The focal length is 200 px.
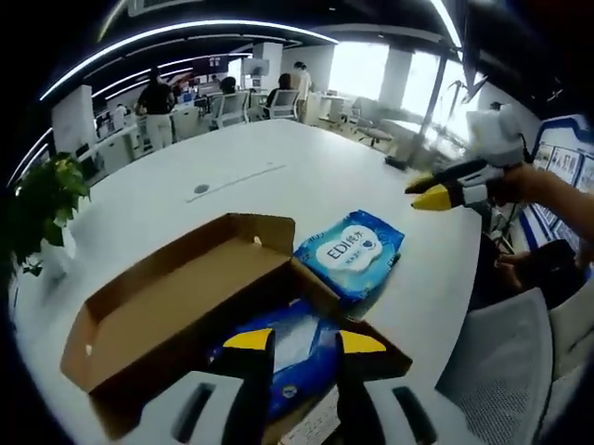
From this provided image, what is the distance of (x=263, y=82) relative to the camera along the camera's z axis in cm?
265.9

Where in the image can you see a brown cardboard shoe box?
(176, 306)

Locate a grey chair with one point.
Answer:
[501, 371]

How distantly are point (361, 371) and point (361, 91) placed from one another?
488.0 cm

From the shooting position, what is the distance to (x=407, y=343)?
0.714 feet

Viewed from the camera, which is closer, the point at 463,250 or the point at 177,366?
the point at 177,366

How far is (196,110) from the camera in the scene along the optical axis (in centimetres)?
196.2

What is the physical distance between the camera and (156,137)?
1638 mm

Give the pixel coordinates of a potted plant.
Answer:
(46, 199)

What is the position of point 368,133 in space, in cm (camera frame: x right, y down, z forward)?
(87.3, -154.4, 236.0)

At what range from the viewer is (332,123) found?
3.660m

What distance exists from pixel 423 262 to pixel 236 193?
421mm

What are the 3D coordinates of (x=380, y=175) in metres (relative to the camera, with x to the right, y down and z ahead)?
(0.233, -0.207, 0.555)

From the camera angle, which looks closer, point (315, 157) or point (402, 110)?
point (315, 157)

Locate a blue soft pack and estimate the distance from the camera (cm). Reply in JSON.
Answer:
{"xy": [292, 348], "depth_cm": 15.9}

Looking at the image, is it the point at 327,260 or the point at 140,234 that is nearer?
the point at 327,260

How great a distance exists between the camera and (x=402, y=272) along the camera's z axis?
30.5cm

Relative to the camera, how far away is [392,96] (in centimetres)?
301.0

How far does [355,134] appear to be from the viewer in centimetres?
324.7

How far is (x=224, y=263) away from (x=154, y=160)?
0.710 meters

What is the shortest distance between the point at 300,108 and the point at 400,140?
1.895m
